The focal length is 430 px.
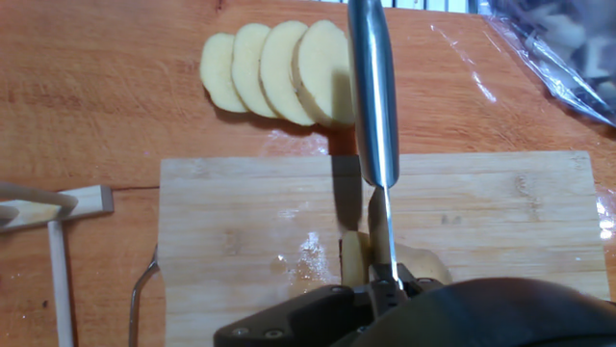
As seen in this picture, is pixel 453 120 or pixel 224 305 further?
pixel 453 120

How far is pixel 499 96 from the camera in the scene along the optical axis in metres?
0.366

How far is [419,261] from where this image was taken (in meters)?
0.273

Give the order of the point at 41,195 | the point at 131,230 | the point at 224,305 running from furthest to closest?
the point at 131,230, the point at 224,305, the point at 41,195

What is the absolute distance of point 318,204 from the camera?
326 millimetres

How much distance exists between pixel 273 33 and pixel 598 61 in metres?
0.255

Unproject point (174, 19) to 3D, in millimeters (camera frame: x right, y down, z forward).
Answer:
(-117, -130, 366)

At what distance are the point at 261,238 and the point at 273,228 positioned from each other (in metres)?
0.011

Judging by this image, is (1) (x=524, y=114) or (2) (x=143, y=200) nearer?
(2) (x=143, y=200)

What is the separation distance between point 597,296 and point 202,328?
0.289 m

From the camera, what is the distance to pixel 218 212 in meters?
0.322

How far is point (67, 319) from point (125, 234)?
0.226 feet

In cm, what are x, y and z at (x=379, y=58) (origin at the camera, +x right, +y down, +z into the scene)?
(2.9, -5.1, 19.0)

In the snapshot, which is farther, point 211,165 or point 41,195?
point 211,165

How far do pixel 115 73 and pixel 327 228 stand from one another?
0.699 feet

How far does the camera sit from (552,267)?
325mm

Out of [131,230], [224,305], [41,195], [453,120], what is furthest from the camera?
[453,120]

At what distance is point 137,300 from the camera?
0.324m

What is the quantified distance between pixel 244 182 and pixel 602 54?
0.971 feet

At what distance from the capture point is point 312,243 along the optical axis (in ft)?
1.054

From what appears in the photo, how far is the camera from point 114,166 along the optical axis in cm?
34.2

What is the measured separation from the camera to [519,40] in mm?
367

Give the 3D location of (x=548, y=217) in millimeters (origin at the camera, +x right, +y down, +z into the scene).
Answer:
(177, 32, 331)
